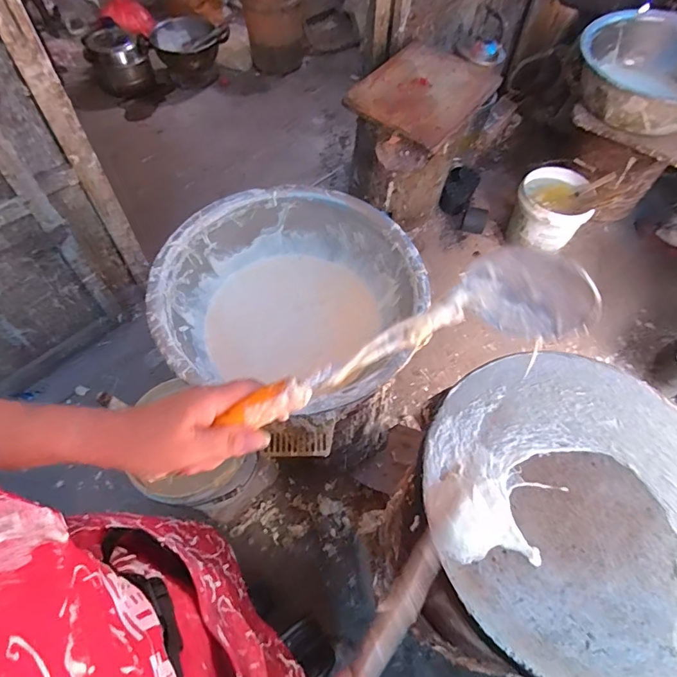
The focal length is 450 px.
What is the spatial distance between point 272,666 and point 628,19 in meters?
2.196

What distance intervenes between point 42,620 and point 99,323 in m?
1.467

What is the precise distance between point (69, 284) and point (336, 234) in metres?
0.862

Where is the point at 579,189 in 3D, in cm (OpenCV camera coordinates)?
(91.4, -56.8, 171.8)

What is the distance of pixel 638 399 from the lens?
0.577 m

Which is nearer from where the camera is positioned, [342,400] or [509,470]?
[509,470]

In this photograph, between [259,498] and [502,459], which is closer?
[502,459]

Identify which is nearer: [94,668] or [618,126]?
[94,668]

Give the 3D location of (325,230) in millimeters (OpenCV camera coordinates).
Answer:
(-28, -240, 1004)

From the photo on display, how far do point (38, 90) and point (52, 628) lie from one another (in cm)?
119.4

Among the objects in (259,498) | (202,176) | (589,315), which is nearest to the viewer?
(589,315)

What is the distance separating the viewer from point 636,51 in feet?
5.532

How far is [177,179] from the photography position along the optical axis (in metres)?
2.085

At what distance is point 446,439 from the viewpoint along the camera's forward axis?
53.2 centimetres

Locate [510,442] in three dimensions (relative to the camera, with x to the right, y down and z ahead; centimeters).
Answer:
(20.1, 12.1, 52.6)

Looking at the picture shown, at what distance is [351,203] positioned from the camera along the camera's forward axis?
934 mm

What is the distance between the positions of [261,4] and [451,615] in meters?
2.740

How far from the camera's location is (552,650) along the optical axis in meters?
0.430

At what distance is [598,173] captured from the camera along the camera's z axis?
1679 mm

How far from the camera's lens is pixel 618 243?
1.979m

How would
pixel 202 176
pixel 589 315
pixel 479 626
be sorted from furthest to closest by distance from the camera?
pixel 202 176 → pixel 479 626 → pixel 589 315

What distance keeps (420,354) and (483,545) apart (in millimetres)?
1153

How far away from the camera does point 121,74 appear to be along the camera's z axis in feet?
7.736
